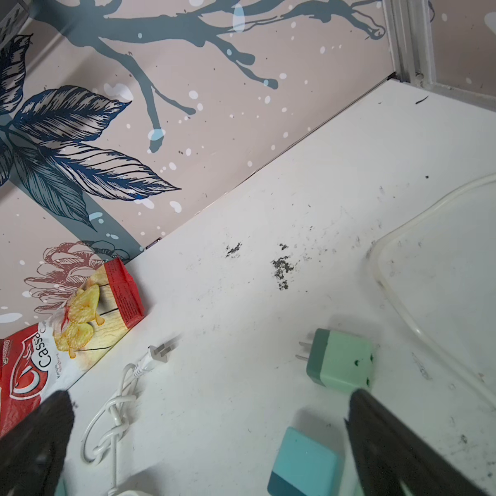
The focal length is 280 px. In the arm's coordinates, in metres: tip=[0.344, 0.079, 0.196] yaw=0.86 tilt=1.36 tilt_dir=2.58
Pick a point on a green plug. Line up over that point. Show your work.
Green plug: at (339, 361)
Spot straight below the gripper: (353, 493)
Offset right in the image ~ 0.025 m (measured in the arm's xy plane; from this camera angle, the point appears left of the landing spot)
Offset up in the image ~ 0.073 m
Image right, in the arm's axes = (cos(yaw), sin(yaw)) = (cos(0.86), sin(0.86)) = (0.652, 0.758)
Image up, in the arm's axes = (-sin(yaw), cos(yaw)) = (-0.758, 0.652)
Move = offset right * image right + offset up * image up = 0.025 * (0.652, 0.758) + 0.073 * (-0.758, 0.652) = (-0.039, 0.067) m
Target = tip + move = (0.344, 0.079) + (-0.039, 0.067) = (0.305, 0.146) m
Distance to move = sqrt((-0.039)**2 + 0.067**2) = 0.078 m
Lined up to begin with (within 0.02 m)? 0.078 >= 0.02, so no
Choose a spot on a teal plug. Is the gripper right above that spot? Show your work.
Teal plug: at (304, 466)
Spot straight below the gripper: (353, 493)
Offset right in the image ~ -0.022 m
Offset up in the image ~ 0.013 m
Image right, in the arm's axes = (cos(yaw), sin(yaw)) = (cos(0.86), sin(0.86)) = (0.652, 0.758)
Image up, in the arm's axes = (-sin(yaw), cos(yaw)) = (-0.758, 0.652)
Move = offset right * image right + offset up * image up = -0.022 * (0.652, 0.758) + 0.013 * (-0.758, 0.652) = (-0.024, -0.008) m
Target = tip + move = (0.344, 0.079) + (-0.024, -0.008) = (0.320, 0.071) m
Distance to move = sqrt((-0.024)**2 + (-0.008)**2) = 0.025 m
Lined up (within 0.02 m)? 0.025 >= 0.02, so no
